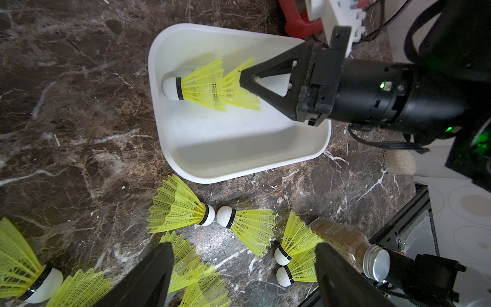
| the shuttlecock seen at (178, 210) side relative to gripper (left/right) | Left |
| fingertips to the shuttlecock seen at (178, 210) along approach axis | 7.8 cm |
